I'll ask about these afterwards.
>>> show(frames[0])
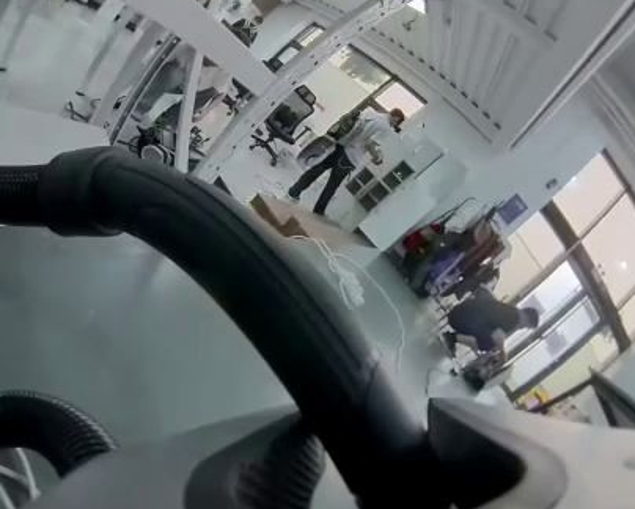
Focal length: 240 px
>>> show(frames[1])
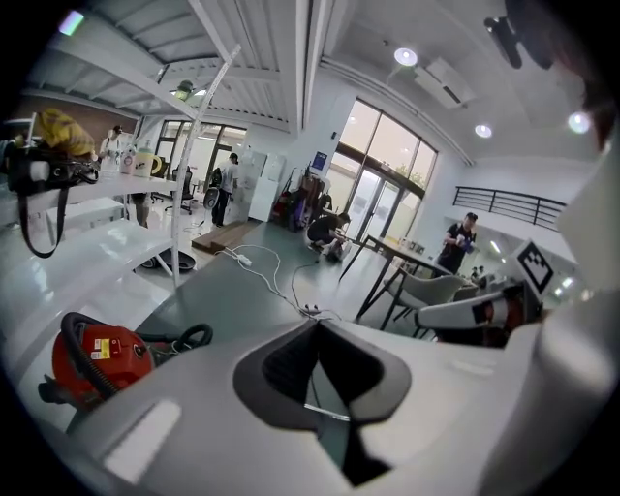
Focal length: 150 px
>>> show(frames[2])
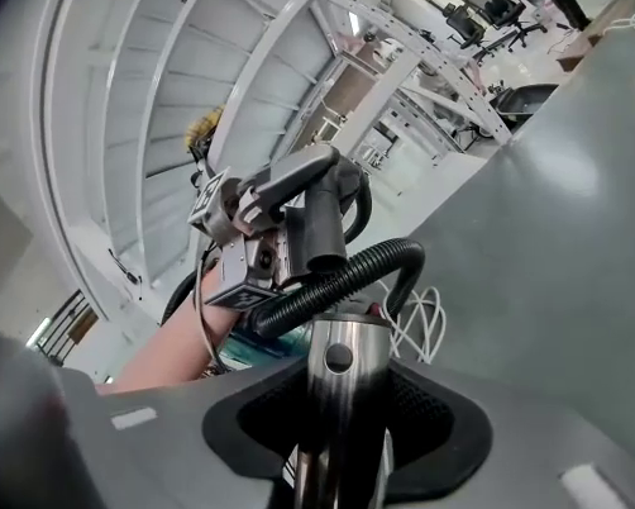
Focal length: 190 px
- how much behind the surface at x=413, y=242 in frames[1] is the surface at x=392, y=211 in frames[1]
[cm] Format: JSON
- {"value_cm": 114}
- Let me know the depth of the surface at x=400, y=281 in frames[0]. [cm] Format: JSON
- {"value_cm": 246}
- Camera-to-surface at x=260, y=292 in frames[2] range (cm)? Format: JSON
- {"value_cm": 18}
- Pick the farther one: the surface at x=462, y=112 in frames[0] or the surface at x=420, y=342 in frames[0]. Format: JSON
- {"value": "surface at x=462, y=112 in frames[0]"}
